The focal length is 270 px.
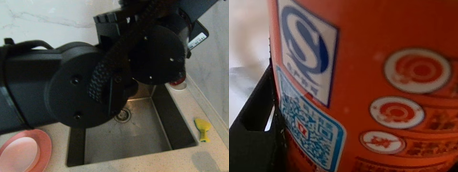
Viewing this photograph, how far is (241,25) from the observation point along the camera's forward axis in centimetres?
41.4

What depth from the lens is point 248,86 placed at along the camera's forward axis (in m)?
0.46

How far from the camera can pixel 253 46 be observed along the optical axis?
1.492 feet

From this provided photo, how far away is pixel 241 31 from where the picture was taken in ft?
1.37

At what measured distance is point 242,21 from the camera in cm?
41.3

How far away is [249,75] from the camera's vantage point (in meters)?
0.46
